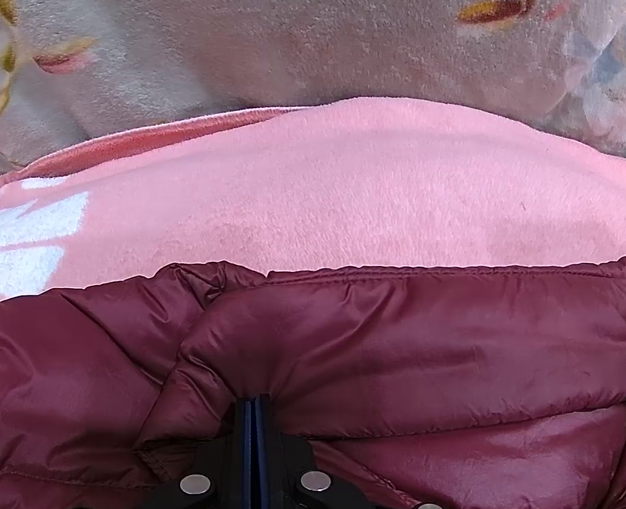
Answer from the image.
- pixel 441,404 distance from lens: 9.7 centimeters.
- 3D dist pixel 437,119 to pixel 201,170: 14.4 centimeters.
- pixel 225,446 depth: 8.3 centimeters.
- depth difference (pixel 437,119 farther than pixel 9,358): 12.6 centimeters.
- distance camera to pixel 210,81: 20.7 centimeters.
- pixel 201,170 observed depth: 18.3 centimeters.
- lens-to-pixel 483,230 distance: 15.0 centimeters.
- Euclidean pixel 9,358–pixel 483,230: 18.8 centimeters.
